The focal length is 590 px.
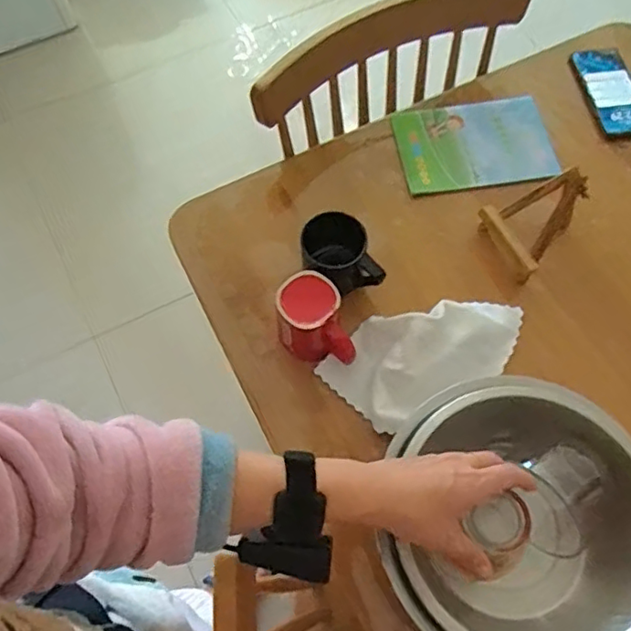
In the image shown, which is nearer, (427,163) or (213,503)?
(213,503)

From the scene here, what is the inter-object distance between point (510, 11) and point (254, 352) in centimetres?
57.8

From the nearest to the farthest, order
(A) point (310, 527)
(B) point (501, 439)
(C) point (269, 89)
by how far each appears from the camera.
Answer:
(A) point (310, 527) < (B) point (501, 439) < (C) point (269, 89)

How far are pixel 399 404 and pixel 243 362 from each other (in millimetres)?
186

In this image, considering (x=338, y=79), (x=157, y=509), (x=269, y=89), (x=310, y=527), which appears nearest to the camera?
(x=157, y=509)

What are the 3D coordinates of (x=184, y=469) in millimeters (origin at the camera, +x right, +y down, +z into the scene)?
(-85, 100, 385)

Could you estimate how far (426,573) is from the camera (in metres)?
0.62

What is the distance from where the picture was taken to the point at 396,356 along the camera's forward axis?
0.65m

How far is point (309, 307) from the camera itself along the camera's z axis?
61.8 centimetres

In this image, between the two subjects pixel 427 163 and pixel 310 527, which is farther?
pixel 427 163

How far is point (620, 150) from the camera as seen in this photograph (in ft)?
2.68

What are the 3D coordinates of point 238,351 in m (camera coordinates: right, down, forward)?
(-0.089, 0.041, 0.694)

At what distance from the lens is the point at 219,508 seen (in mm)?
391

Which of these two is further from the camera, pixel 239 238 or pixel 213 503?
pixel 239 238

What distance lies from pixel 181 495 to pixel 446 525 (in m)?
0.19

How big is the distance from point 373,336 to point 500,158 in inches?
12.61

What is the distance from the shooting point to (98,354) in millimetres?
1596

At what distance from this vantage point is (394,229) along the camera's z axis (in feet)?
2.50

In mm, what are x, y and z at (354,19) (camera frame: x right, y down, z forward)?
(50, -377, 755)

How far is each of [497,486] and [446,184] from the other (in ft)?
1.46

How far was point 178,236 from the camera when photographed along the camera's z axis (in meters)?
0.75

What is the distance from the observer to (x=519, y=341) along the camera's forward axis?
27.38 inches

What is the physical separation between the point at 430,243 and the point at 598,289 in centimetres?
21.6
